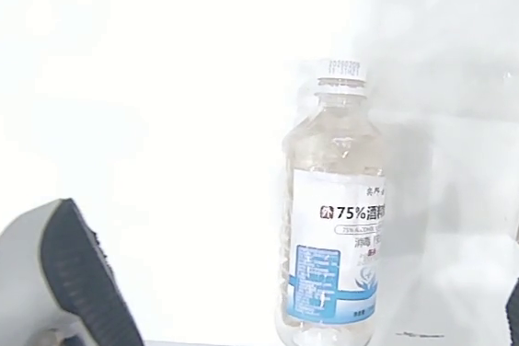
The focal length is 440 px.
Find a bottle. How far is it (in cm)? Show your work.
Location: (333, 204)
Edges: (284, 207), (385, 211)
Size in pixels = √((385 - 284)² + (211 - 207)²) = 101 px
Physical size ≈ 5.9 cm
Depth = focal length · physical size / size in pixels = 440 · 5.9 / 101 = 25.7 cm
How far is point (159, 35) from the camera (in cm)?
28.5
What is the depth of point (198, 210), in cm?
31.4
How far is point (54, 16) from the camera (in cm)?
28.0
